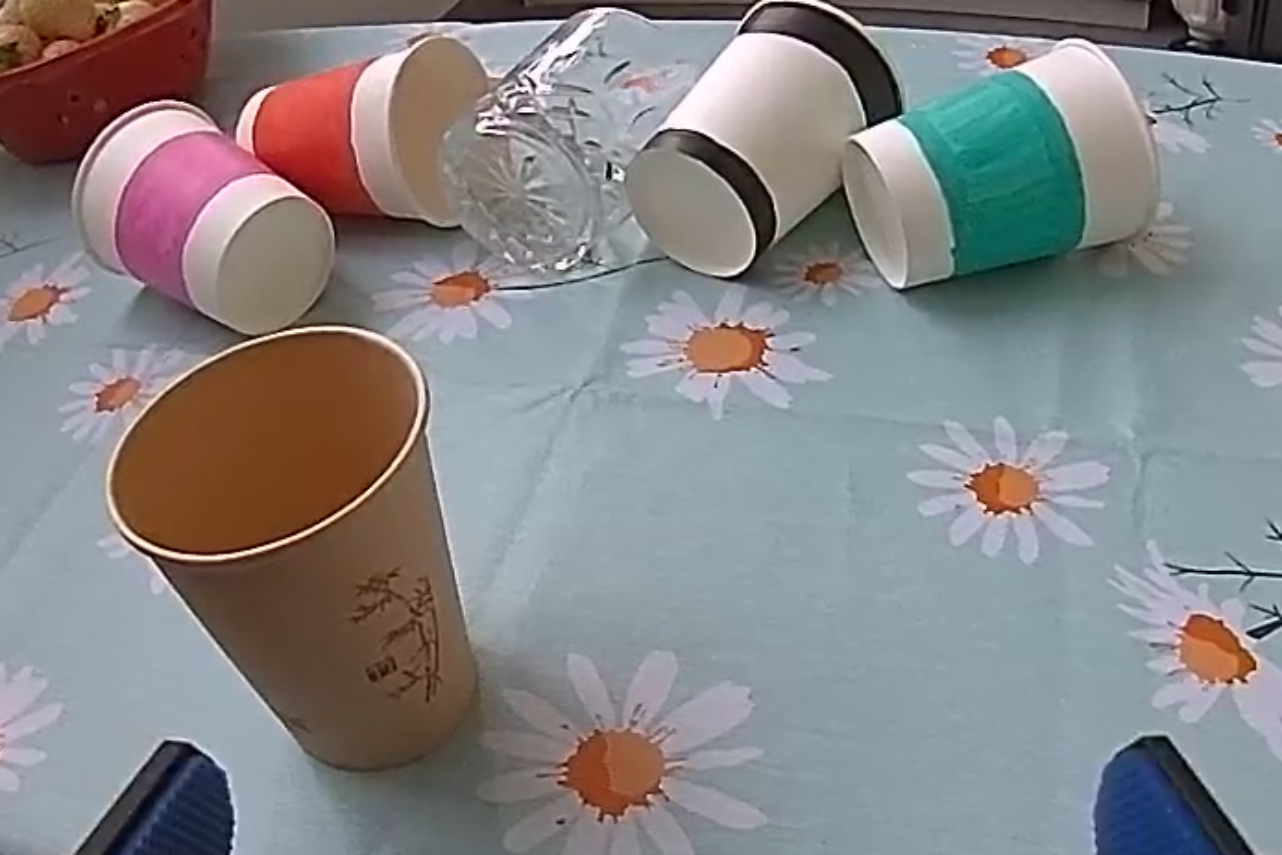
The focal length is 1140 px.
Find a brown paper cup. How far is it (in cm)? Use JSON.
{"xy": [318, 571], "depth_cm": 20.6}
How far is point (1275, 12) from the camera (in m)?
1.04
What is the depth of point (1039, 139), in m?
0.34
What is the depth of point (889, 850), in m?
0.23
